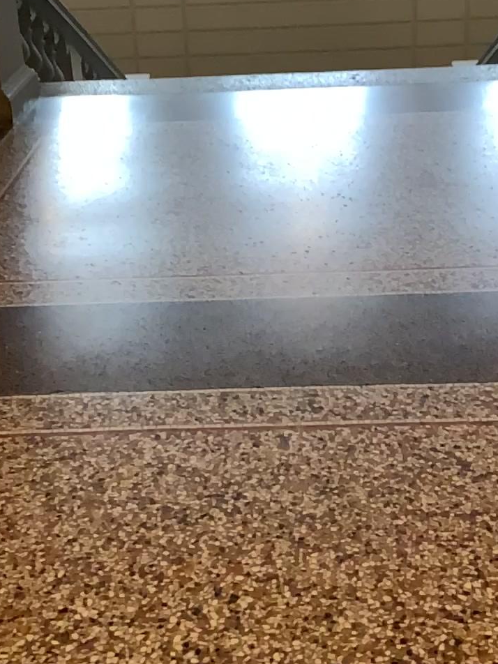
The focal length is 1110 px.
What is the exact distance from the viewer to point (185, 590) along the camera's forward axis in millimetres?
2244

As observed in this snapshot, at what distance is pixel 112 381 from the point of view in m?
2.98

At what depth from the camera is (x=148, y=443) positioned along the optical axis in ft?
8.90

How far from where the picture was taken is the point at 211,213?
4.05 metres

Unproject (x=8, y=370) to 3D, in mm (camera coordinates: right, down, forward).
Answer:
(-657, 103, 3064)

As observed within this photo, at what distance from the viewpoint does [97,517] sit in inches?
97.1

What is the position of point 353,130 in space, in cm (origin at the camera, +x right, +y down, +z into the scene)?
(46, -89, 484)

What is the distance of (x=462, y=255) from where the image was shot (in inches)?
142

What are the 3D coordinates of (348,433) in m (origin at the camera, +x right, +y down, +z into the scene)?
(0.24, 0.24, 2.71)

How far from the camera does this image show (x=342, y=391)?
288 centimetres

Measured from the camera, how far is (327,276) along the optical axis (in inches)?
138

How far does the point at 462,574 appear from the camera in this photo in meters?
2.24
